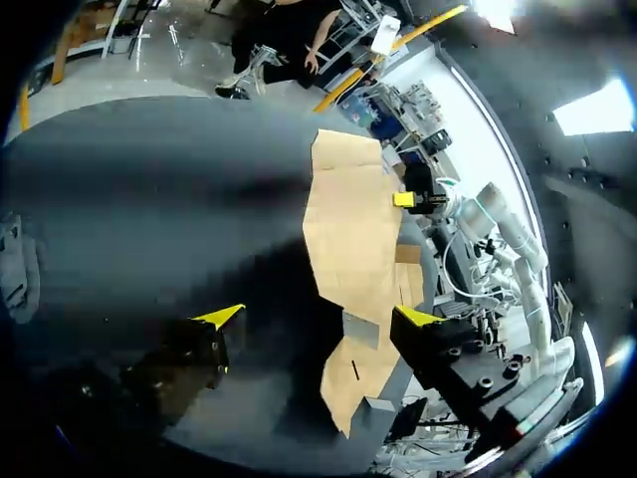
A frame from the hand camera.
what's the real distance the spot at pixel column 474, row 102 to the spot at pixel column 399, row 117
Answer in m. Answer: Best guess: 1.94 metres.
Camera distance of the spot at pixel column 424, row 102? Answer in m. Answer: 3.65 metres, roughly.
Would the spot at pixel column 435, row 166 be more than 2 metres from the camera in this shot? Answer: Yes
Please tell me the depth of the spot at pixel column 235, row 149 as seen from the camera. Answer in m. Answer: That's 0.28 metres.
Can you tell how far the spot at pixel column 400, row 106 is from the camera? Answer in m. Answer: Around 3.70 metres.
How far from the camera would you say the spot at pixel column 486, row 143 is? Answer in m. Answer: 3.22 metres.
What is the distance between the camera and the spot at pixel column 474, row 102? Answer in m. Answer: 3.01 metres.
